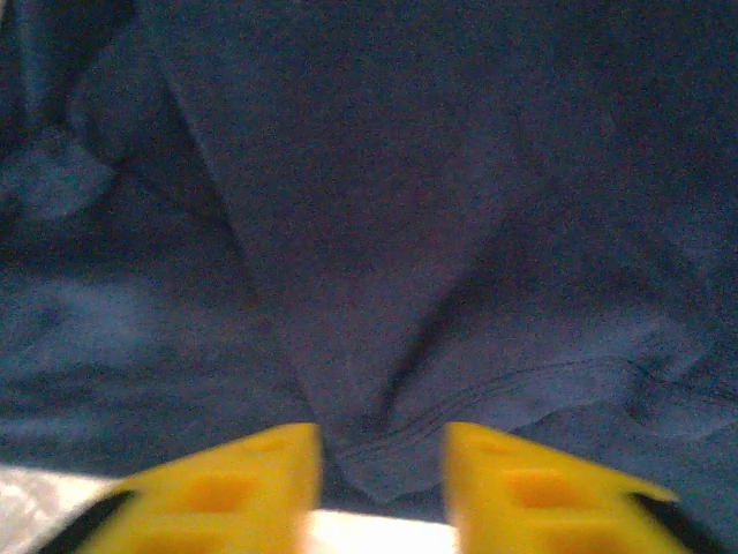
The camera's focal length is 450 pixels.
* **point [465, 31] range from camera:** 4.7 inches
* **camera range to point [299, 70]:** 4.6 inches
* **larger camera distance point [121, 69] or point [58, 524]:** Point [58, 524]
* **point [67, 37] distance to camera:** 4.0 inches
* **measured depth of point [309, 211]:** 4.9 inches
* **estimated depth of point [103, 350]:** 5.2 inches
